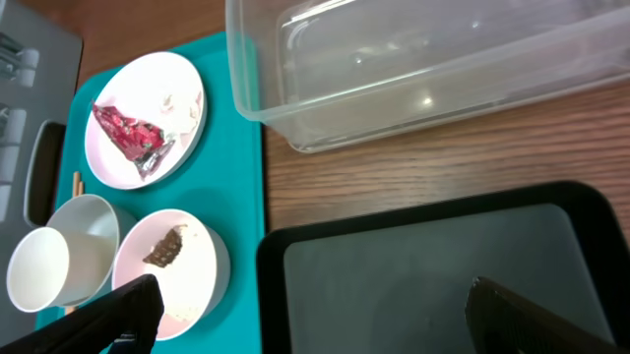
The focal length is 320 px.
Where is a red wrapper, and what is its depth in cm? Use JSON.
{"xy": [136, 137], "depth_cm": 39.7}
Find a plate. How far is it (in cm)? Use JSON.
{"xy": [158, 79], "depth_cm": 42.7}
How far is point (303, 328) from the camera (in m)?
0.295
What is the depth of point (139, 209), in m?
0.391
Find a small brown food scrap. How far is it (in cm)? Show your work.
Location: (167, 249)
Edges: (154, 264), (179, 235)
Span in the image = √((179 − 154)² + (264 − 235)²) = 38 px
True span ≈ 3.8 cm
Distance = focal length × true span / span in the image = 320 × 3.8 / 38 = 32.0 cm
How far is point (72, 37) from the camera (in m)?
0.507
